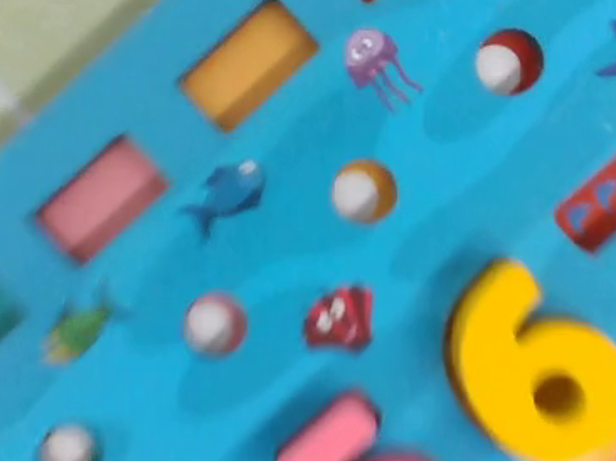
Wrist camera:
**Question:** Is pixel 483,221 at less than 30 cm from the camera? Write 1 for yes and 0 for no.
**Answer:** 1

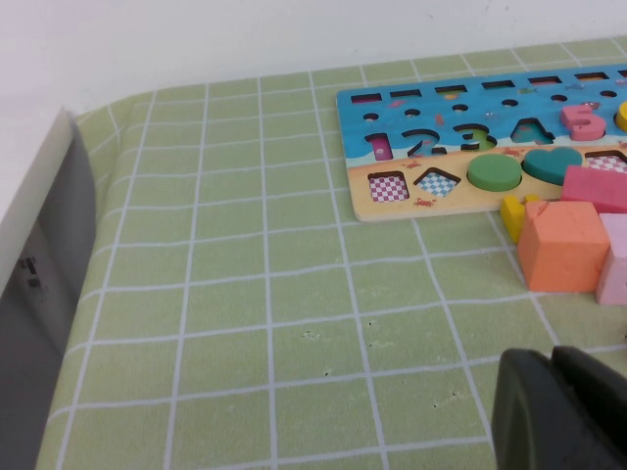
**Question:** Is pixel 56,335 at less than 40 cm from the camera? Write 1 for yes and 0 for no.
**Answer:** 0

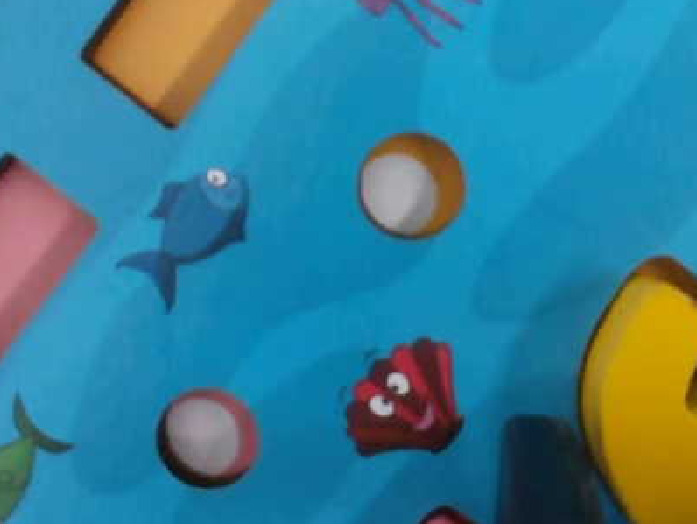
**Question:** Is pixel 622,226 at less than 4.8 cm from the camera? Write 1 for yes and 0 for no.
**Answer:** 0

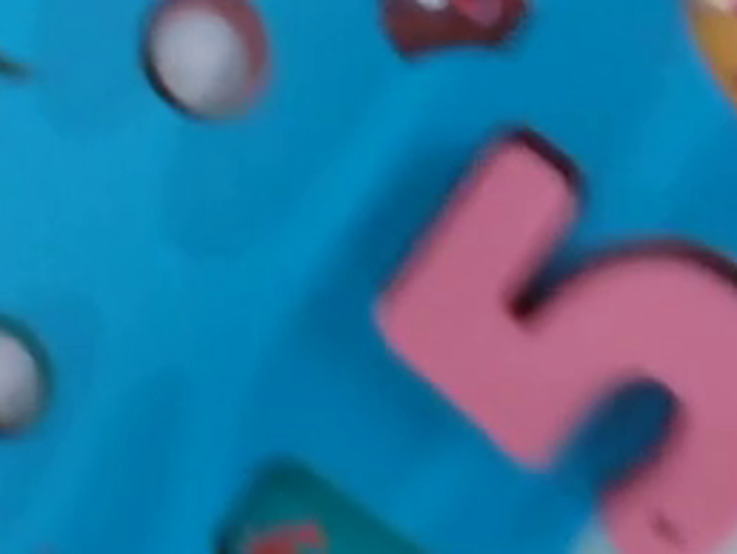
**Question:** Is pixel 207,395 at less than 30 cm from the camera? Write 1 for yes and 0 for no.
**Answer:** 1

